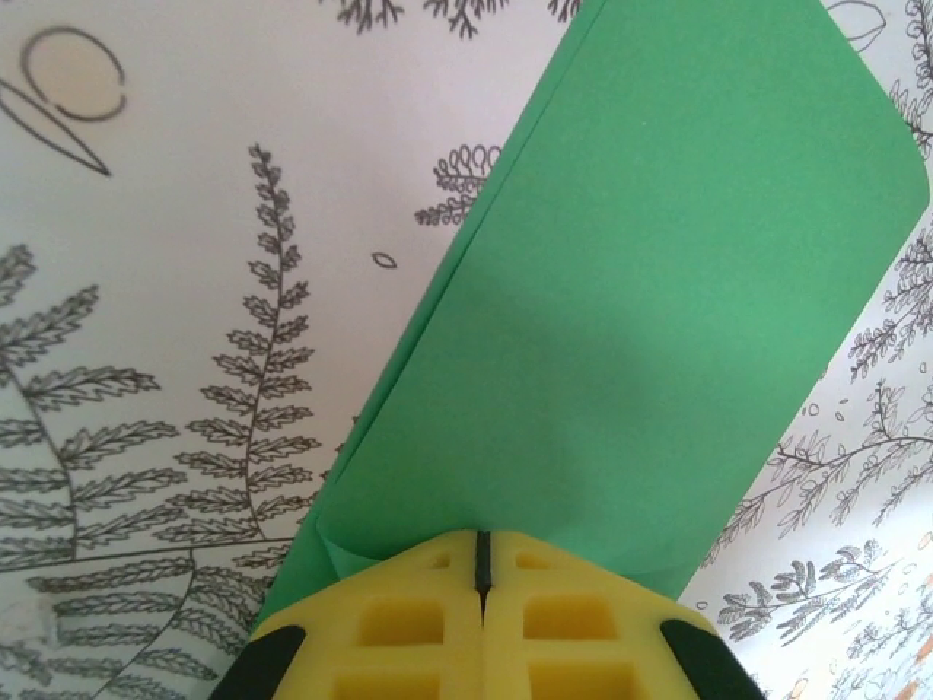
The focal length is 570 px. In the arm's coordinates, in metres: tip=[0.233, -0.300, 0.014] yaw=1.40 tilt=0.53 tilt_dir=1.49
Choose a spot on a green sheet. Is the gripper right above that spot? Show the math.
Green sheet: at (704, 193)
Spot straight below the gripper: (478, 553)
Offset right in the image: about 0.042 m
Offset up in the image: about 0.055 m
Image right, in the arm's axes = (cos(yaw), sin(yaw)) = (cos(1.40), sin(1.40)) = (0.170, 0.985)
Image up, in the arm's axes = (-sin(yaw), cos(yaw)) = (-0.985, 0.170)
Move = offset right * image right + offset up * image up = 0.042 * (0.170, 0.985) + 0.055 * (-0.985, 0.170) = (-0.047, 0.051) m
New position = tip + move = (0.233, -0.300) + (-0.047, 0.051) = (0.186, -0.249) m
Length of the move = sqrt((-0.047)^2 + 0.051^2) = 0.069 m
Lined up (within 0.02 m)? 0.069 >= 0.02, so no
